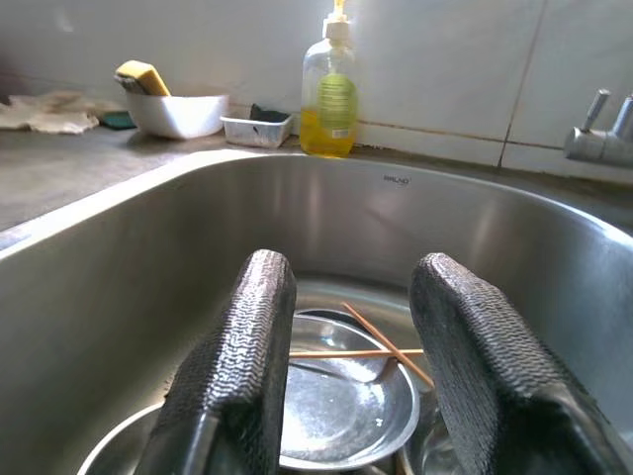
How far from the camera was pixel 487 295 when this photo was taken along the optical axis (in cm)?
7.5

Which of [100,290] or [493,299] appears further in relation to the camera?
[100,290]

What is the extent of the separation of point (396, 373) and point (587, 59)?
15.58 inches

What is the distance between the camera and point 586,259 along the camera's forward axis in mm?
378

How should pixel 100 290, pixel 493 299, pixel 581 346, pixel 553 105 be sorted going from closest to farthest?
pixel 493 299, pixel 100 290, pixel 581 346, pixel 553 105

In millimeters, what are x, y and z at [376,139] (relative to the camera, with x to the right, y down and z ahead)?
(78, -126, 541)

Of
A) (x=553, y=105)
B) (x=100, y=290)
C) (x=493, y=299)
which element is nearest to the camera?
(x=493, y=299)

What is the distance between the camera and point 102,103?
616mm

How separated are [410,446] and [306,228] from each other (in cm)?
27.8

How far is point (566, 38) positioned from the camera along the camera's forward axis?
43.6cm

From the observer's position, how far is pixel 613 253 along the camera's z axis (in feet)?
1.163

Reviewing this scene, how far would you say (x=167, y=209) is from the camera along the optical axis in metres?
0.387

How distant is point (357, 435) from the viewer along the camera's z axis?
33.1cm

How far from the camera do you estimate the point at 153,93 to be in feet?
1.571

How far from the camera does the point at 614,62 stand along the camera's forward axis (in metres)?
0.432

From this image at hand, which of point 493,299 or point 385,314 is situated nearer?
point 493,299

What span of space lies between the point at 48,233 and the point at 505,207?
432mm

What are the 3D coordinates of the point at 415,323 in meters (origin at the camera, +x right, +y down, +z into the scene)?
(0.025, 0.023, 0.101)

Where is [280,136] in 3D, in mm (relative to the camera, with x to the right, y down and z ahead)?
(-48, -121, 504)

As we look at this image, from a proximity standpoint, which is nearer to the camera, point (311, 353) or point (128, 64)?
point (311, 353)

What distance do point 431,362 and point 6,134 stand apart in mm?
594

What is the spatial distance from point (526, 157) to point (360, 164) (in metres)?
0.206

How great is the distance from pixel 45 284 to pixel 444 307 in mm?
285
